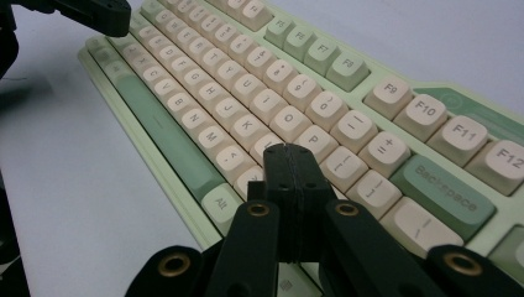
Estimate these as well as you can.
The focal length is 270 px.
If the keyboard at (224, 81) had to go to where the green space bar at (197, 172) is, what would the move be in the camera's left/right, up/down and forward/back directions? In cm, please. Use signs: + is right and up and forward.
(-1, -6, -3)

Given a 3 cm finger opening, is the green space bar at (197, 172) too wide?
no

